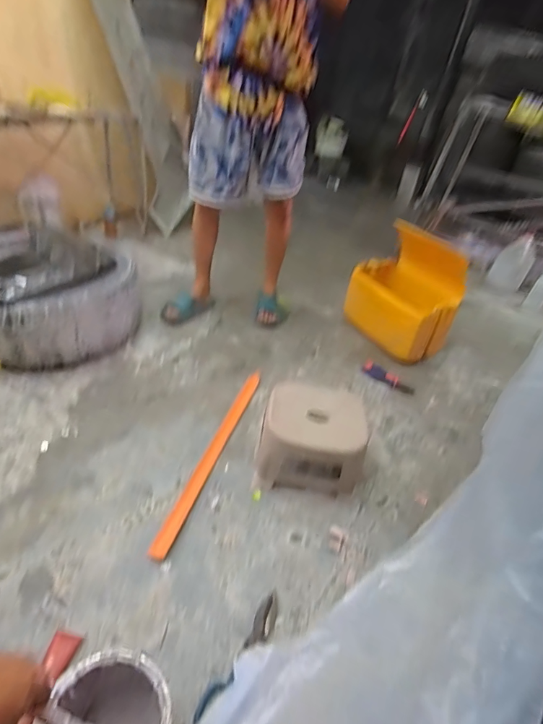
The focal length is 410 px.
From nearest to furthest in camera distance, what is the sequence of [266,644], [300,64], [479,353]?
[266,644], [300,64], [479,353]

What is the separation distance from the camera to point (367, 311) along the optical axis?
5.211ft

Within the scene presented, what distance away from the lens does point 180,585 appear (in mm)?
842

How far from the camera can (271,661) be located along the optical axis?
726 mm

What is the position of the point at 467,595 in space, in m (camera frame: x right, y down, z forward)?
(0.331, 0.393, 0.687)

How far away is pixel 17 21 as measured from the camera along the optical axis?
5.583 feet

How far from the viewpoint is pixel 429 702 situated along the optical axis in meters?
0.558

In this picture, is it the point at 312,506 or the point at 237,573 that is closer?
the point at 237,573

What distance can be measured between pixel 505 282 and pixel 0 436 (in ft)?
7.588

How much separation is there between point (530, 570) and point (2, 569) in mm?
997

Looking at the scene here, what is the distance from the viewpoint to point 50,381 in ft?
4.129

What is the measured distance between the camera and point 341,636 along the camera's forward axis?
0.704m

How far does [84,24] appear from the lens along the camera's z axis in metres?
1.857

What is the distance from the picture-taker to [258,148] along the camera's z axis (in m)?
1.287

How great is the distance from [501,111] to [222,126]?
181.9cm

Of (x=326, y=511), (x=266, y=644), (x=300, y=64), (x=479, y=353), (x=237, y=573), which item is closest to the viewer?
(x=266, y=644)

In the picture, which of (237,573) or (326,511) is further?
(326,511)

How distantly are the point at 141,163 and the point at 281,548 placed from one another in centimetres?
193.4

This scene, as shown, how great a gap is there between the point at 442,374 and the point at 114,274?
1.218m

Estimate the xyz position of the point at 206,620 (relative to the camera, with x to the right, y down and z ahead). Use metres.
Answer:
(-0.129, 0.508, 0.801)

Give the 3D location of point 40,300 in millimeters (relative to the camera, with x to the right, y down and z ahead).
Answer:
(-669, -178, 1176)

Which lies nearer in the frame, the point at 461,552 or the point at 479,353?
the point at 461,552

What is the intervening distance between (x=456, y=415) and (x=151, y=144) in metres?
1.933
